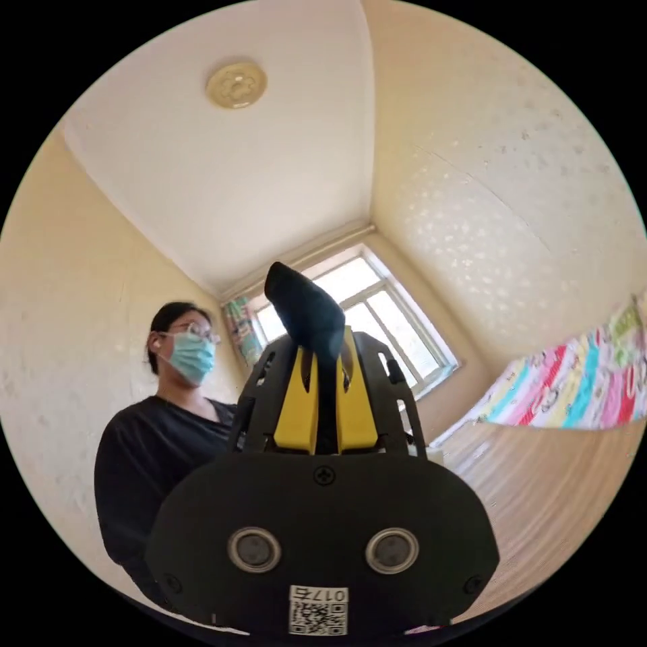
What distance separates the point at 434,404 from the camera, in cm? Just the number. 155
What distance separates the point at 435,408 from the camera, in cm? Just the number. 154
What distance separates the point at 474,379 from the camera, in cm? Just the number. 151
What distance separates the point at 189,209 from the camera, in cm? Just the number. 121
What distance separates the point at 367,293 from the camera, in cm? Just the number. 222
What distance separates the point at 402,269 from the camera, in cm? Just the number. 201
